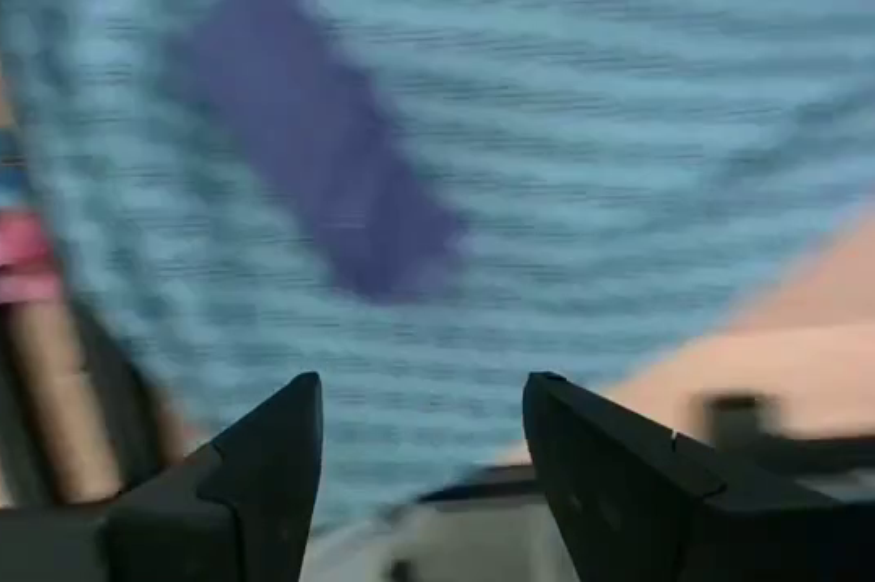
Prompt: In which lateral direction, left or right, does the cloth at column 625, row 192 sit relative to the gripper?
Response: It's right for the cloth at column 625, row 192.

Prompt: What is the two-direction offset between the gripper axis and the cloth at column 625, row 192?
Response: You'd move 79 mm to the right and 27 mm up.

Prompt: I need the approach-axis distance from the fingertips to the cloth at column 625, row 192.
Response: It's 89 mm.

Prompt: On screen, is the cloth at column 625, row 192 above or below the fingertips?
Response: In the photo, the cloth at column 625, row 192 is above the fingertips.

